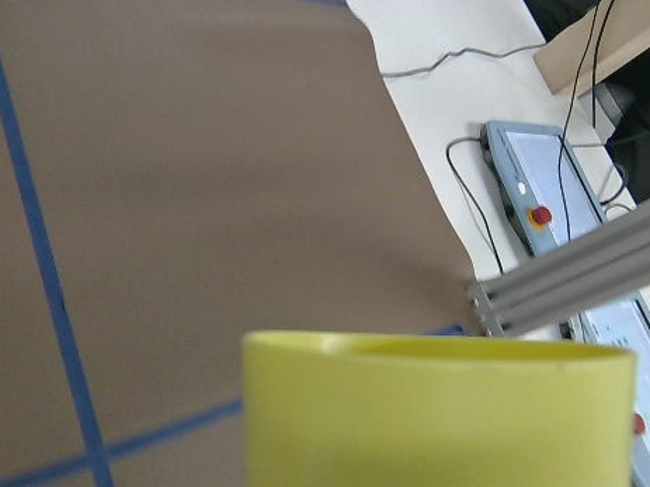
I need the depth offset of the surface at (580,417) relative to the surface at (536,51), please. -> Just about -113.1 centimetres.
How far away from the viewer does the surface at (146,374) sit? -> 43.2 centimetres or so.
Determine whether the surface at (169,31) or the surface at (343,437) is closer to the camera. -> The surface at (343,437).
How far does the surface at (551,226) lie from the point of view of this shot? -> 92.9 centimetres or so.
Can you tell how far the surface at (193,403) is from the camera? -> The surface at (193,403) sits about 44.1 centimetres away.
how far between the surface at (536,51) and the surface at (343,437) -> It comes to 127.3 centimetres.
